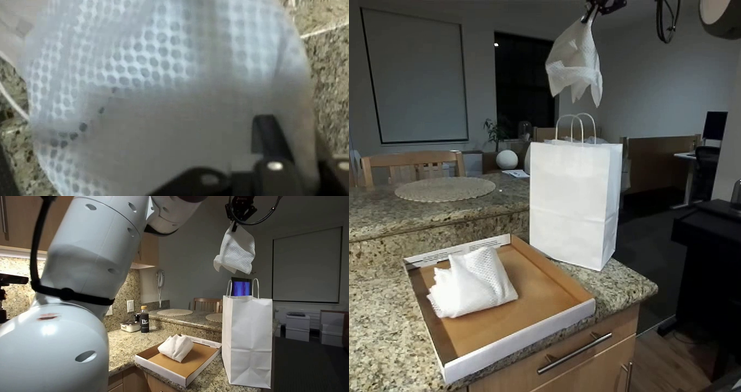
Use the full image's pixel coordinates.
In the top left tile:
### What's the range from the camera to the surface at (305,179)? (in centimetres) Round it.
Around 14 cm

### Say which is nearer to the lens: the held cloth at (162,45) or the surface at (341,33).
The held cloth at (162,45)

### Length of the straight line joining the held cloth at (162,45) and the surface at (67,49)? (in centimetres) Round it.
Around 4 cm

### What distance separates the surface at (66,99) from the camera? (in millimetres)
Around 195 mm

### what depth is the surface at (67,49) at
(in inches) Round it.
Around 8 in

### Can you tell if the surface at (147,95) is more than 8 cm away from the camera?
Yes

